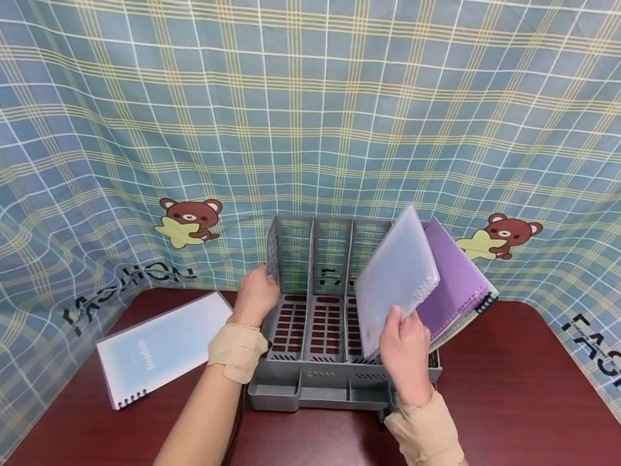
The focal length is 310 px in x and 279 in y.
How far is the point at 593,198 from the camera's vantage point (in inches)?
19.95

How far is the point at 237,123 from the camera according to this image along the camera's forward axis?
46.3 cm

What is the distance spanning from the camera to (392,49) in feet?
1.262

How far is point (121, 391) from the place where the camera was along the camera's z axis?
1.899ft

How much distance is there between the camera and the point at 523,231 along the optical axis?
580 mm

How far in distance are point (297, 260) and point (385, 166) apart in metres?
0.331

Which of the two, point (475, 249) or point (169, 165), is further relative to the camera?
point (475, 249)

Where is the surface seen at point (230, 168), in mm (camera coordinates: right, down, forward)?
(-133, -120, 530)

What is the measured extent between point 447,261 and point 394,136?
0.260m

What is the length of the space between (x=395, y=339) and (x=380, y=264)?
0.174 m

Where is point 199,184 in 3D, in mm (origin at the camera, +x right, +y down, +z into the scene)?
(-194, -95, 559)

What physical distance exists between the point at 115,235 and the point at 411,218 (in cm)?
56.8

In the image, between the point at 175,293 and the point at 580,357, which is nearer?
the point at 580,357

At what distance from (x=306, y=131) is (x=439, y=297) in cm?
39.1

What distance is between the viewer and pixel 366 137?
48.1 centimetres

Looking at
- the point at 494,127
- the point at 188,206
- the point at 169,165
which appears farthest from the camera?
the point at 188,206

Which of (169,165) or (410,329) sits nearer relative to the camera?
(410,329)

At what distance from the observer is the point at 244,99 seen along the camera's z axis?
43.5 cm

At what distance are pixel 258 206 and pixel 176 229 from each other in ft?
0.555

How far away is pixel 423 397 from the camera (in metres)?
0.380

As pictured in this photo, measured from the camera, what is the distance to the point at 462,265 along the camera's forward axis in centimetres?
47.9

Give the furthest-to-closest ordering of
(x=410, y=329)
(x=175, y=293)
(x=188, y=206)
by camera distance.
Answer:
1. (x=175, y=293)
2. (x=188, y=206)
3. (x=410, y=329)

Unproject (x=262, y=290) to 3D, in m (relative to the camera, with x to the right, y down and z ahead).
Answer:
(-0.078, 0.106, 0.517)
